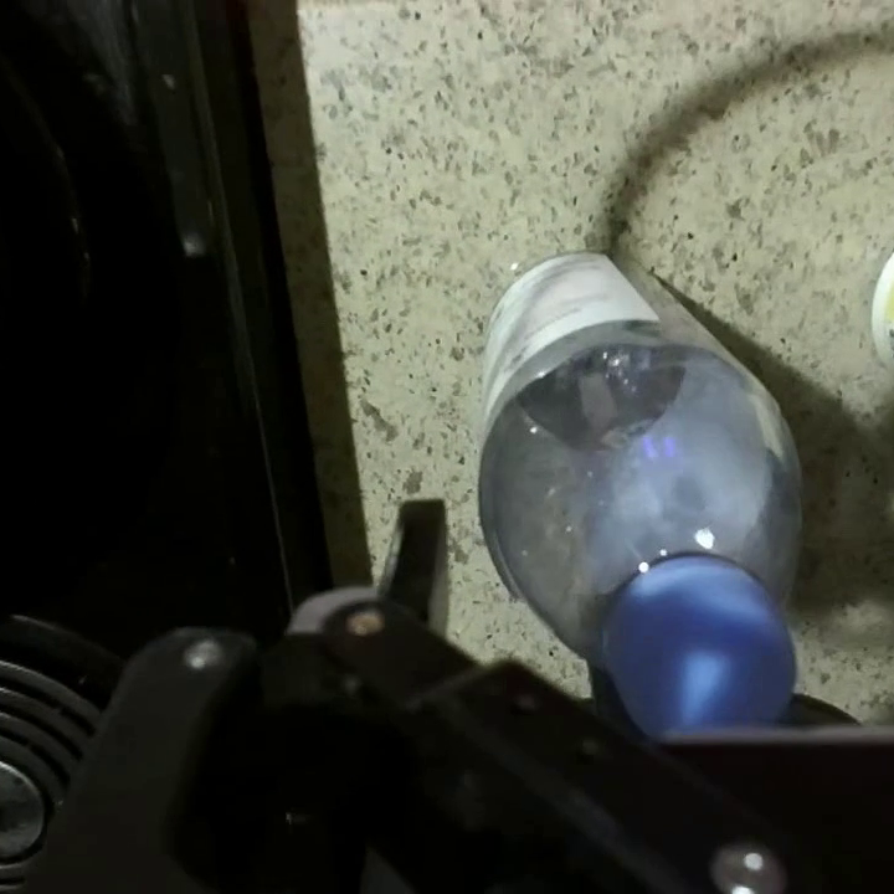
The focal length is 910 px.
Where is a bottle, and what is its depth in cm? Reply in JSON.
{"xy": [637, 445], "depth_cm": 18.8}
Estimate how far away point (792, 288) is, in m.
0.385
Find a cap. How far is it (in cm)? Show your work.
Pixel: (698, 647)
Endpoints: (603, 653), (788, 633)
Size in the image = sqrt((788 - 603)**2 + (653 - 633)**2) = 186 px
True size ~ 3.4 cm
Distance = focal length * true size / size in the image = 910 * 3.4 / 186 = 16.6 cm
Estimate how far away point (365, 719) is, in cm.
10.5
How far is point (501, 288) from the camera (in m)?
0.380
